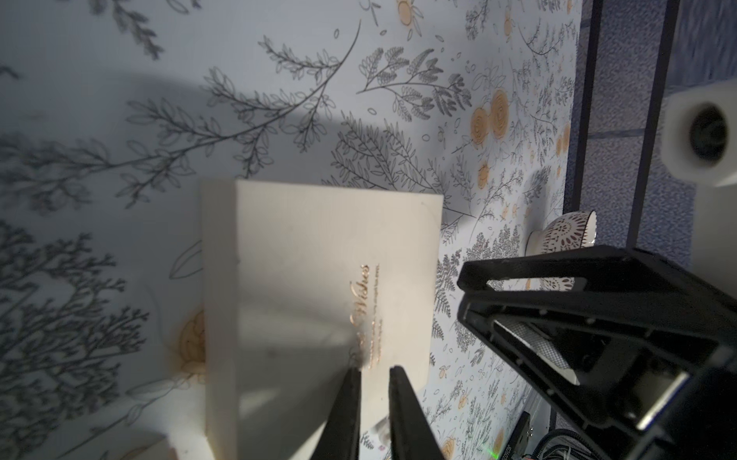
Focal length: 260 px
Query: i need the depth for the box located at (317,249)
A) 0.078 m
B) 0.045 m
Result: A
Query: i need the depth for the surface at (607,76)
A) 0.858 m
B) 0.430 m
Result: B
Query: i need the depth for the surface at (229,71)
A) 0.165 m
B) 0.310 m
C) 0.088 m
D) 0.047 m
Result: C
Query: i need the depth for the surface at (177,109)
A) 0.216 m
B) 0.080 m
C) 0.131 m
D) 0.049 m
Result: B
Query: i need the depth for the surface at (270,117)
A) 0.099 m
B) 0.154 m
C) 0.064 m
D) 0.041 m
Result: A
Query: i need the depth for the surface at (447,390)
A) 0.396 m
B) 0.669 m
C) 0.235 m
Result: C
